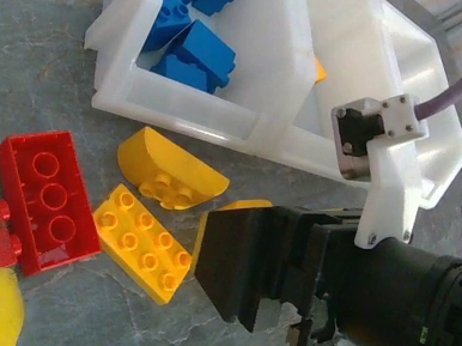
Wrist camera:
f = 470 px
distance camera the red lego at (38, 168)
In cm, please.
From where the picture was taken, the red lego at (38, 168) is about 23.1 cm away.

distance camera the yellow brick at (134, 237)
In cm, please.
From where the picture was taken, the yellow brick at (134, 237) is about 25.3 cm away.

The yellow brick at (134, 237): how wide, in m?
The estimated width of the yellow brick at (134, 237) is 0.033 m.

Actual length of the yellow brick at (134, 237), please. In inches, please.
In the real world, the longest dimension of the yellow brick at (134, 237) is about 2.5 in.

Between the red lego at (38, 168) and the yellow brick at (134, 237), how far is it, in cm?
Between the yellow brick at (134, 237) and the red lego at (38, 168), the distance is 6.2 cm.

